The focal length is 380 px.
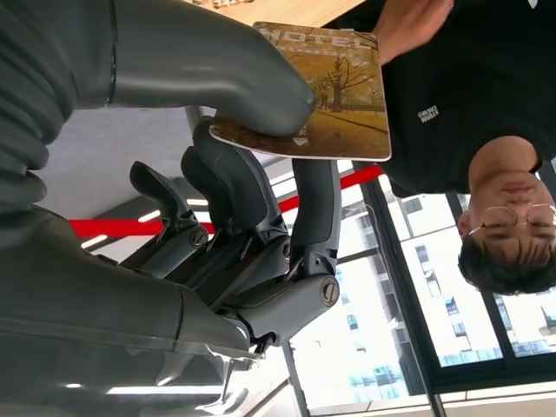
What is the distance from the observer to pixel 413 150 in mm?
765

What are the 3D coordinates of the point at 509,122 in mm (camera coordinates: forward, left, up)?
(649, -407, 152)

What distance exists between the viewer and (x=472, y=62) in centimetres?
66.8

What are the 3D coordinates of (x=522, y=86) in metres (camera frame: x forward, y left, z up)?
(0.638, -0.423, 0.211)

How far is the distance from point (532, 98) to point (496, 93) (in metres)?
0.058

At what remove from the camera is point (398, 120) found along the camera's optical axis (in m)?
0.773

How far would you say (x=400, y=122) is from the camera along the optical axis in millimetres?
768

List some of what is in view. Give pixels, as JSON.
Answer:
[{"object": "card", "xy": [318, 91]}]

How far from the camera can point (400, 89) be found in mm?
754

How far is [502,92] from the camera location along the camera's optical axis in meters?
0.647

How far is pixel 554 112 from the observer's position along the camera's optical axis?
640 mm

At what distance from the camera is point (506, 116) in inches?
25.55
